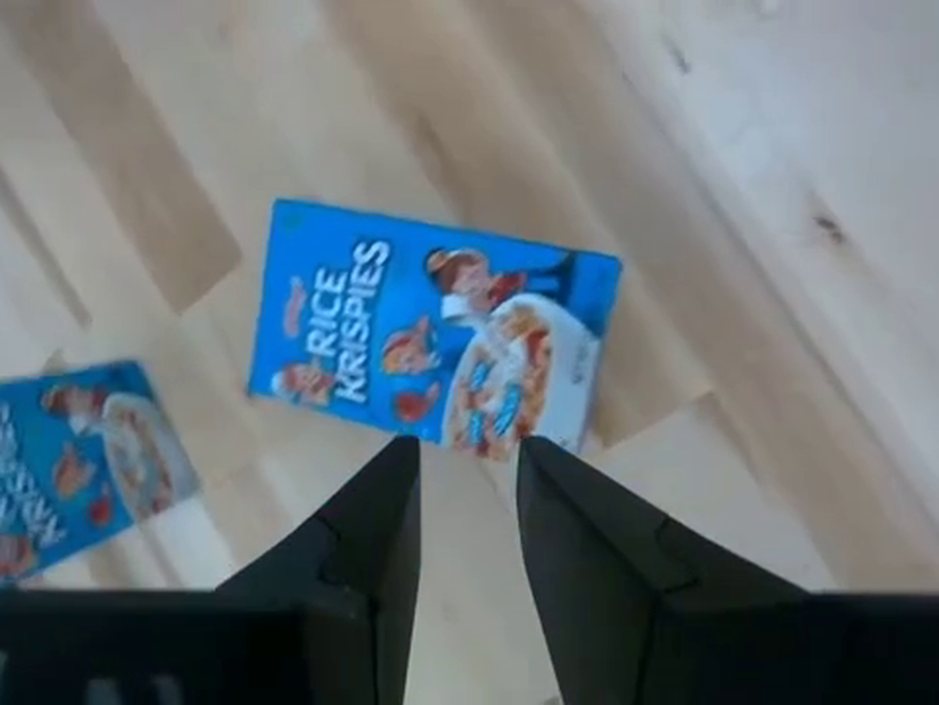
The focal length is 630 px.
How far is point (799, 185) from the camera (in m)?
0.208
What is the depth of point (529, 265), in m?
0.198
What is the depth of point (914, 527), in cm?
20.9
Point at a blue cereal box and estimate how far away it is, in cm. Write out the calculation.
Pixel: (431, 331)
Opposite edges: (262, 304), (595, 365)
Size in the image = √((595 − 262)² + (365 − 304)²) = 339 px
Real size ≈ 11.9 cm
Depth = focal length × real size ÷ size in the image = 630 × 11.9 ÷ 339 = 22.1 cm
